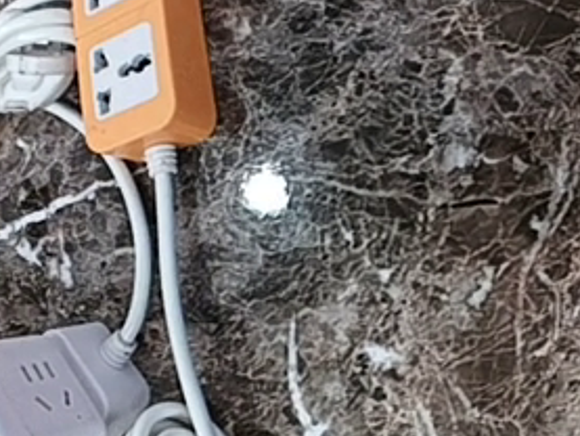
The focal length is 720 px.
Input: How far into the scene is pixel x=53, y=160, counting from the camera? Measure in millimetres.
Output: Around 349 millimetres.
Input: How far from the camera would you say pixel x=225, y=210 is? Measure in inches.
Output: Around 11.9 inches.
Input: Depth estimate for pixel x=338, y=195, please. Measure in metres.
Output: Around 0.281 metres.
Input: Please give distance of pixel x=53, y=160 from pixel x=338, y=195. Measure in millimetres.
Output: Around 155 millimetres.
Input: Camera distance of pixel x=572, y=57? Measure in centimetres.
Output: Around 24.5 centimetres.
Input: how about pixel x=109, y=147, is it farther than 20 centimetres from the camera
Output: Yes.
